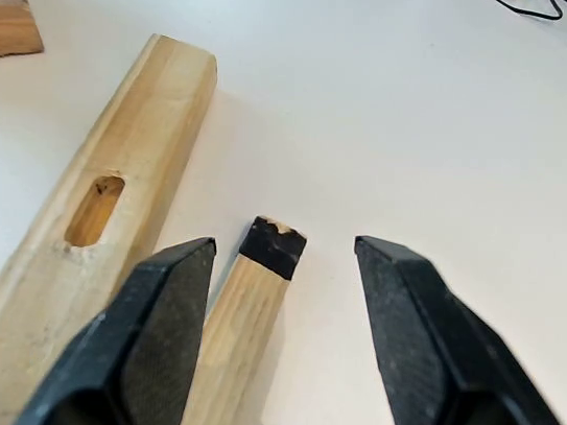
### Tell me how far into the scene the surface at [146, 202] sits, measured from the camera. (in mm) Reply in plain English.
The camera is separated from the surface at [146, 202] by 121 mm.

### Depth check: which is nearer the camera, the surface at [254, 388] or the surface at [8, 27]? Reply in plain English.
For the surface at [254, 388] versus the surface at [8, 27], closer to the camera is the surface at [254, 388].

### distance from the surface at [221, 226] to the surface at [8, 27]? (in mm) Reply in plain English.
In the real scene, the surface at [221, 226] and the surface at [8, 27] are separated by 142 mm, point to point.

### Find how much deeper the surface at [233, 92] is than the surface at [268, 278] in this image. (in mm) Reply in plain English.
The front-to-back separation from the surface at [268, 278] back to the surface at [233, 92] is 67 mm.

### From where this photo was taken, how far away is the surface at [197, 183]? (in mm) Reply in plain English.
The surface at [197, 183] lies at roughly 156 mm from the camera.

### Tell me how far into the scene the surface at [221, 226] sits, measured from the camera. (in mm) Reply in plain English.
The camera's distance to the surface at [221, 226] comes out to 147 mm.

